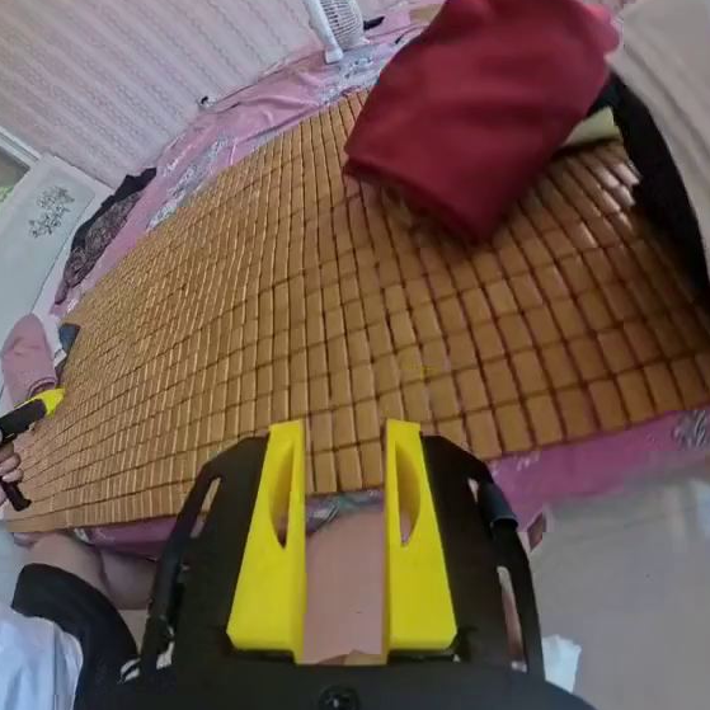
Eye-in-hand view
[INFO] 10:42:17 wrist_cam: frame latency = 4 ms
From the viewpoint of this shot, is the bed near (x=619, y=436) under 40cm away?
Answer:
Yep
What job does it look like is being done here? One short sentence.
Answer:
Someone seems to be handling or folding clothes on a bed using hand-held grippers.
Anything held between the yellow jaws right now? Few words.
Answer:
Nothing, jaws are open
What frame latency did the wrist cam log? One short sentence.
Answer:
The logged frame latency is 4 ms.
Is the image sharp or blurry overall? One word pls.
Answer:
Blurry
